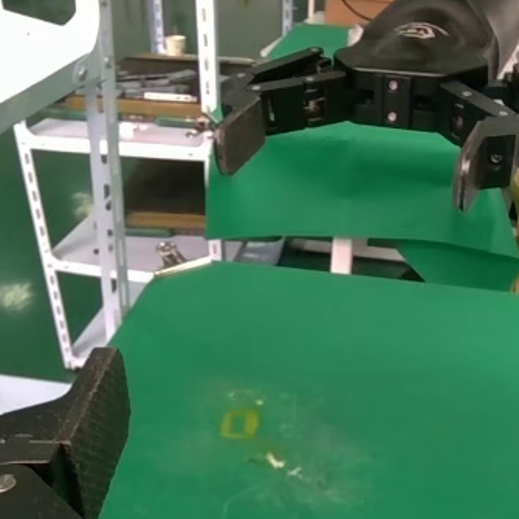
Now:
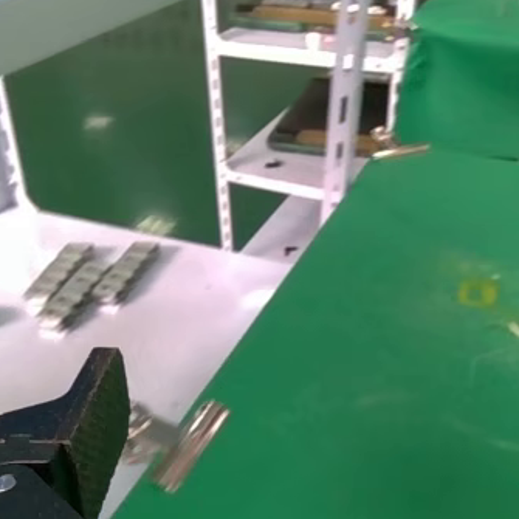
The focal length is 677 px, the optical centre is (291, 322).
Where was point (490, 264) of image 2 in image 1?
[255, 389]
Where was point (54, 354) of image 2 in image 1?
out of view
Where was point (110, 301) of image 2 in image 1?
out of view
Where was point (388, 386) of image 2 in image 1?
out of view
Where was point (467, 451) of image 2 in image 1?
out of view
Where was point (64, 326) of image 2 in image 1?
out of view
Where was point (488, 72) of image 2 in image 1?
[291, 159]
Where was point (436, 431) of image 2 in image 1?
out of view
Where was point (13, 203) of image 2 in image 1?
out of view
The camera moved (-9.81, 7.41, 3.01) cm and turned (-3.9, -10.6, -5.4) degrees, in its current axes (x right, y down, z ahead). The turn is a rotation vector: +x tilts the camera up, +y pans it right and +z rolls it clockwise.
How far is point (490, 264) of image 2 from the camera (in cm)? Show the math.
Match in image 1: (255, 389)
Lens distortion: small
Corrected for the turn = (255, 389) rotated by (3.9, 10.6, 5.4) degrees = (377, 345)
Shift in x = 377 - 490 = -113 px
Pixels from centre = 377 - 291 = 86 px
Depth = (focal length * move right - pixels from centre * move ahead) / shift = (677 * (-9.81) - 86 * 3.01) / (-113) = (-6641.37 - 258.86) / (-113) = -6900.23 / (-113) = 61.1 cm
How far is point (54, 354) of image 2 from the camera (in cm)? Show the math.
Match in image 1: out of view, so can't triangulate
Depth by eye ≈ 66.1 cm
